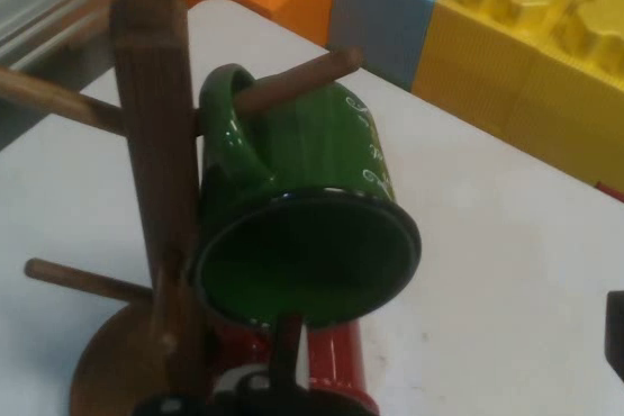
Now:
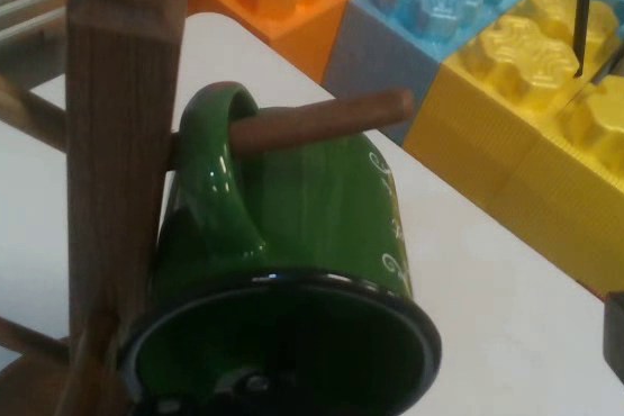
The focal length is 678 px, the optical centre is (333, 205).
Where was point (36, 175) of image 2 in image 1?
[92, 171]
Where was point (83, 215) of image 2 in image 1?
[145, 179]
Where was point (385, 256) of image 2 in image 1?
[365, 171]
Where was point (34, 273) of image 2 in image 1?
[108, 251]
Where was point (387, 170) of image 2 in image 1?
[363, 108]
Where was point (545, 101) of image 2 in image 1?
[539, 19]
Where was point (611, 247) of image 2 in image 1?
[623, 146]
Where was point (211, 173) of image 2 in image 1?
[227, 133]
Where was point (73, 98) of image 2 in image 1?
[125, 99]
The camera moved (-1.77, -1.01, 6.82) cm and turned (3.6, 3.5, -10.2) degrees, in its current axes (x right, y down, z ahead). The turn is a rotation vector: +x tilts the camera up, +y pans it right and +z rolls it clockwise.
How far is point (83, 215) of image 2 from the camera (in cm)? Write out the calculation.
Same point in image 1: (145, 179)
Lens distortion: small
With the camera's turn undone = (145, 179) rotated by (-3.6, -3.5, 10.2) degrees = (104, 184)
Disparity in y = 184 - 215 = -31 px
Pixels from centre = 184 - 205 = -21 px
Depth = (focal length × move down - pixels from centre × move ahead) / disparity = (678 × (-1.01) - (-21) × 6.82) / (-31) = (-684.78 - (-143.22)) / (-31) = -541.56 / (-31) = 17.5 cm
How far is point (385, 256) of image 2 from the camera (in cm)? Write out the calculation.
Same point in image 1: (365, 171)
Lens distortion: small
With the camera's turn undone = (365, 171) rotated by (-3.6, -3.5, 10.2) degrees = (325, 216)
Disparity in x = 325 - 385 = -60 px
Pixels from centre = 325 - 333 = -8 px
Depth = (focal length × move right - pixels from centre × move ahead) / disparity = (678 × (-1.77) - (-8) × 6.82) / (-60) = (-1200.06 - (-54.56)) / (-60) = -1145.5 / (-60) = 19.1 cm
